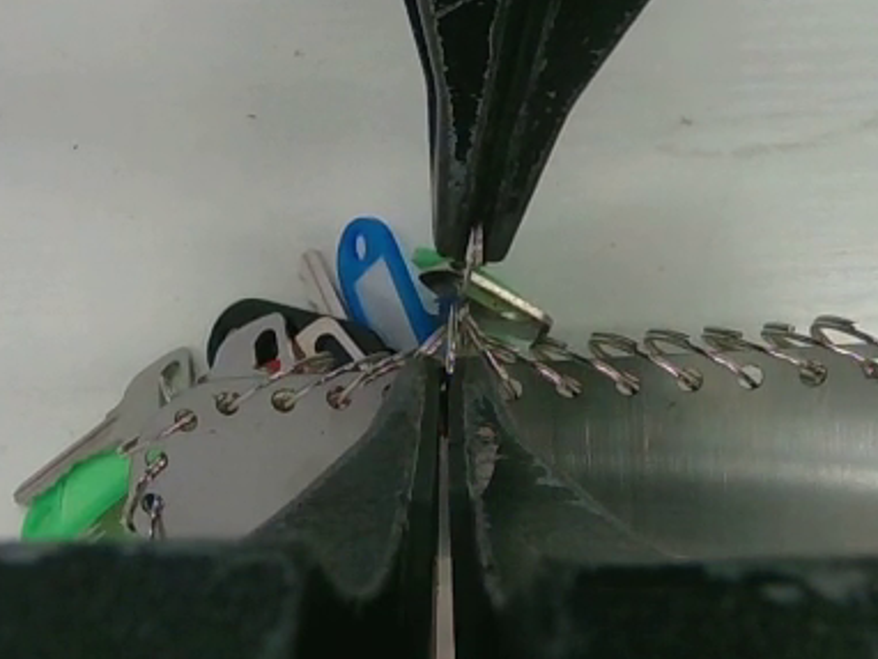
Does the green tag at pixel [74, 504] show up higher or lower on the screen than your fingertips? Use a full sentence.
The green tag at pixel [74, 504] is lower in the image.
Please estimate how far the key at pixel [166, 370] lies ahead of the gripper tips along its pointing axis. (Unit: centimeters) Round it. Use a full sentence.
Depth-wise, along the approach, the key at pixel [166, 370] lies in front of the fingers by 3 centimeters.
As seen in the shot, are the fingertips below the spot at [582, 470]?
No.
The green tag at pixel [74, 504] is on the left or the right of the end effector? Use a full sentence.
To reach the green tag at pixel [74, 504], the hand has to go left.
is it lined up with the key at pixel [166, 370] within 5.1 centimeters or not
No.
